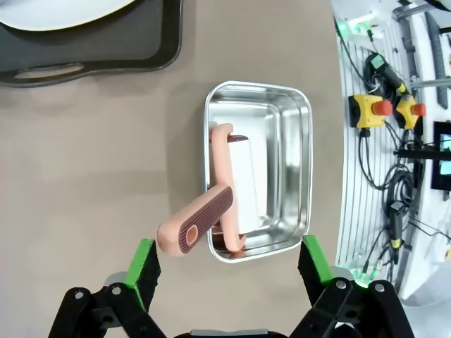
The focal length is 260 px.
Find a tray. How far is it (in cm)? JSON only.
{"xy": [271, 114], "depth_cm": 31.7}
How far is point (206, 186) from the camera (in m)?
0.24
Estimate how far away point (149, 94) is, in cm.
26.2
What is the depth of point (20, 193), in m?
0.22
